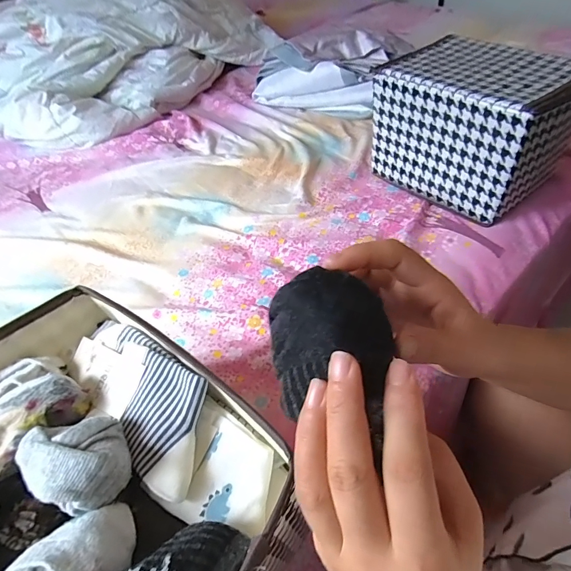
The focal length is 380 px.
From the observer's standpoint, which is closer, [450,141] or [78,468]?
[78,468]

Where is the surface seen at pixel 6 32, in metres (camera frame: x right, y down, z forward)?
(-0.676, -0.616, 1.094)

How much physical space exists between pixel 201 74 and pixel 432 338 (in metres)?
1.14

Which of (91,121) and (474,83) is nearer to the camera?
(474,83)

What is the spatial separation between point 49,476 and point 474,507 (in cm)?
24.2

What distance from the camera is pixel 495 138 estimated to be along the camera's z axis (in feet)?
1.65

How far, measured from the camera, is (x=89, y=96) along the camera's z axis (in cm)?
105.0

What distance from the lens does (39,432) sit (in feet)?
0.85

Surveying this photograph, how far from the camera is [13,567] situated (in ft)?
0.69

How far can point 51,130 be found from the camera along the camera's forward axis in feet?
3.20

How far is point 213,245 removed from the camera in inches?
24.80

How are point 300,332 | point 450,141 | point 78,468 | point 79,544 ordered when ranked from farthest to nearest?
point 450,141
point 78,468
point 79,544
point 300,332

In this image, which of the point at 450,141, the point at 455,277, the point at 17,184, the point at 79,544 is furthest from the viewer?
the point at 17,184

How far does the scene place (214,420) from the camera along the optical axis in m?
0.28

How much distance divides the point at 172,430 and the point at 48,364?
0.14 meters

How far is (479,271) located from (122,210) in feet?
2.06

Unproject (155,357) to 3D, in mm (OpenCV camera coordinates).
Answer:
(-97, 57, 300)

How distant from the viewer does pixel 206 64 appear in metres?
1.15

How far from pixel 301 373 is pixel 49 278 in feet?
1.97

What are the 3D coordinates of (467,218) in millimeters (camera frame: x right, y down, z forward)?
(293, -105, 583)

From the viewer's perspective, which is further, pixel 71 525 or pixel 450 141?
pixel 450 141

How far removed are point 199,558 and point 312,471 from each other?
104 mm

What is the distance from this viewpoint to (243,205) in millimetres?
699
